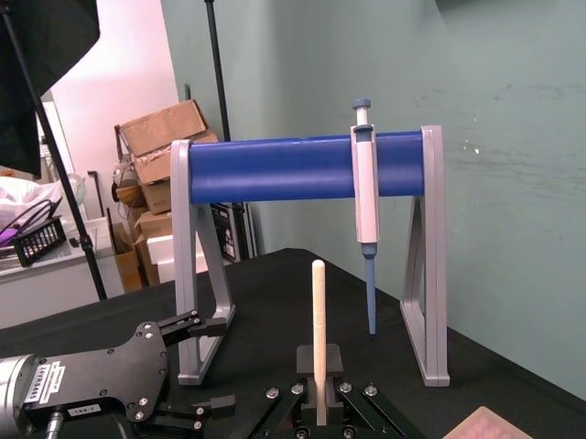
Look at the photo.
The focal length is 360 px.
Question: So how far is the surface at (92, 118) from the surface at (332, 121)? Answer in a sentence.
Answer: Measured point to point, the surface at (92, 118) and the surface at (332, 121) are 182.8 centimetres apart.

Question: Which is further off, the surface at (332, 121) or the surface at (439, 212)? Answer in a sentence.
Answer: Between the surface at (332, 121) and the surface at (439, 212), the more distant from the lens is the surface at (332, 121).

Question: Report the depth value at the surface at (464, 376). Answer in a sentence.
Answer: In this image, the depth of the surface at (464, 376) is roughly 40.8 centimetres.

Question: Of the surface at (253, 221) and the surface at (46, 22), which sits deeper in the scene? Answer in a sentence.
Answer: As for the surface at (253, 221) and the surface at (46, 22), the farther away is the surface at (253, 221).

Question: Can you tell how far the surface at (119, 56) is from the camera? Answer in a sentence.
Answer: The camera sees the surface at (119, 56) at a depth of 220.1 centimetres.

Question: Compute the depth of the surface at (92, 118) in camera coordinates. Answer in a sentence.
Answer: Looking through the camera, the surface at (92, 118) is about 220.9 centimetres away.

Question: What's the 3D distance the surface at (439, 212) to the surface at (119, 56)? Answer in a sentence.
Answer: The distance of the surface at (439, 212) from the surface at (119, 56) is about 243.5 centimetres.

